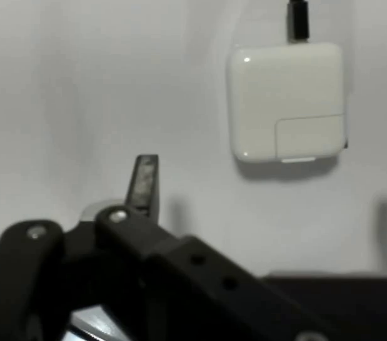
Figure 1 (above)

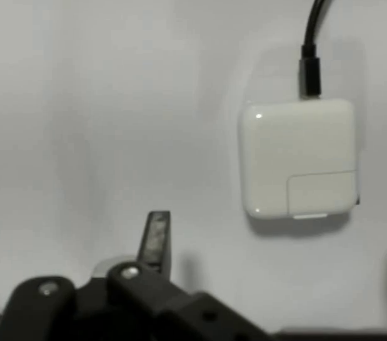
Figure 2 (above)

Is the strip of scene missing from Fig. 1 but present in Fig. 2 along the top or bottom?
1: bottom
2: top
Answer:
2
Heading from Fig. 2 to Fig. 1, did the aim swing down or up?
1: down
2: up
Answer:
1
